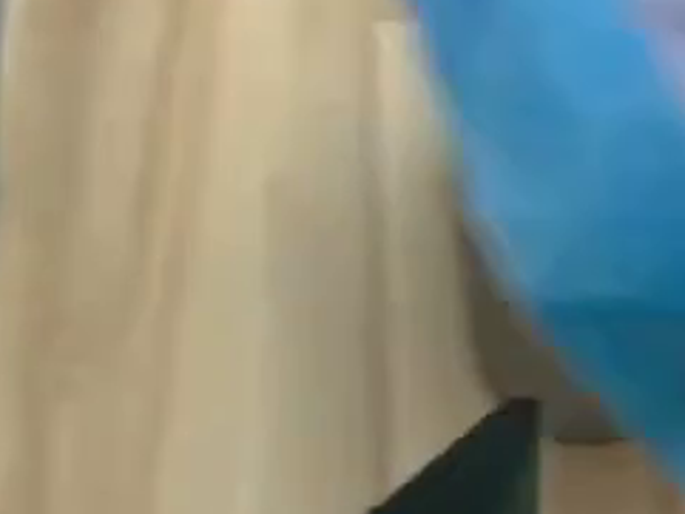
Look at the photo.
What is the depth value of the surface at <208, 492> (inches)?
12.5 in
How far away does the surface at <24, 92> sit from the point where this was shot (inches)?
14.7 in
Looking at this photo, what's the depth of the surface at <359, 418> (inches)?
12.8 in
What is the distance between the surface at <112, 129> and the surface at <24, 92>, measured point to point (inches)?
1.4 in
How far away from the viewer does the surface at <220, 222> sit (inches)?
13.9 in
